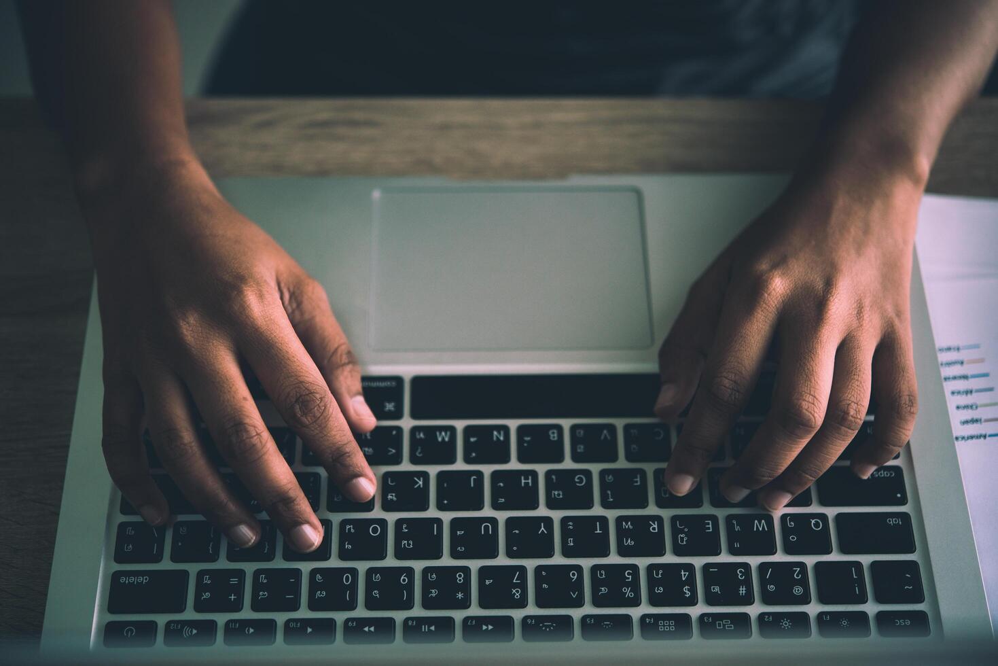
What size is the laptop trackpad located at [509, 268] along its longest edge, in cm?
About 10.6 cm.
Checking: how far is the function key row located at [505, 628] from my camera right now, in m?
Maybe 0.243 m.
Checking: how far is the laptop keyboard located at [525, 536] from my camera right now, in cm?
25.1 cm from the camera.
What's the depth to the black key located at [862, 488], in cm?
Approximately 25.8 cm.
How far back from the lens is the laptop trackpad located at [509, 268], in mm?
It's about 290 mm away.
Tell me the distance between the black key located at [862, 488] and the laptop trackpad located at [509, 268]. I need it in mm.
Straight line: 148 mm.
